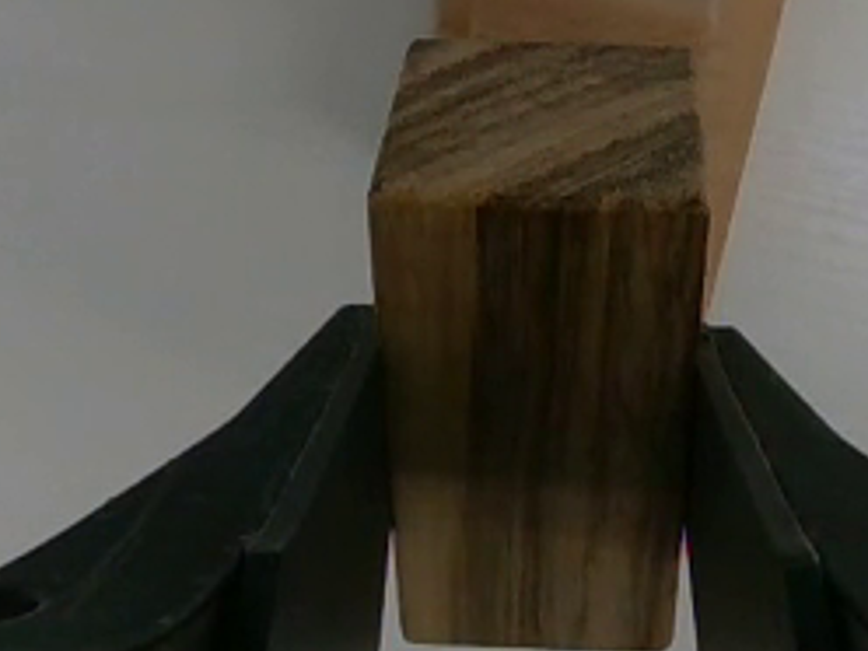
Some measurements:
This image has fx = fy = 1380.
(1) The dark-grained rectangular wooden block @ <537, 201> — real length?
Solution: 6.4 cm
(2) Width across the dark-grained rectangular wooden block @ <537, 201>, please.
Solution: 2.8 cm
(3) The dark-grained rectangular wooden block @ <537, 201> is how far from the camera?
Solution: 11.8 cm
